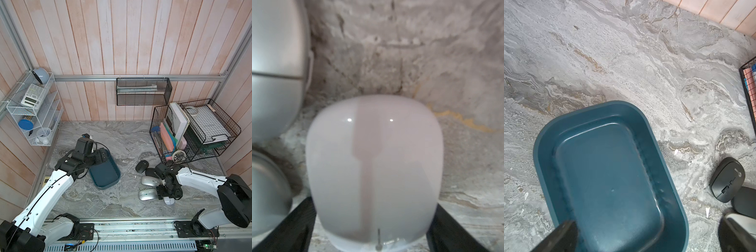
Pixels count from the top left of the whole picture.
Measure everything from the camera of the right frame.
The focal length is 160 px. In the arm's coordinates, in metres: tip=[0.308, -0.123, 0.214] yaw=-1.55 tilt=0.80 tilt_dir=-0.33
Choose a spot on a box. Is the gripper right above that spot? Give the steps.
Box: pixel (608, 180)
Where the gripper would land: (608, 195)
Gap right in the image ≈ -0.003 m
Gap up in the image ≈ 0.024 m
Image right, in the arm's axes = (cos(yaw), sin(yaw)) = (cos(-1.55), sin(-1.55)) = (0.021, -1.000)
Image up, in the arm's axes = (-sin(yaw), cos(yaw)) = (1.000, 0.021)
Move = gap right × image right + gap up × image up = -0.003 × (0.021, -1.000) + 0.024 × (1.000, 0.021) = (0.024, 0.004) m
Goal = tip + move = (0.308, -0.123) + (0.024, 0.004) = (0.332, -0.119) m
Distance to move = √(0.024² + 0.004²) = 0.024 m
Lined up (within 0.02 m)? 0.024 ≥ 0.02, so no
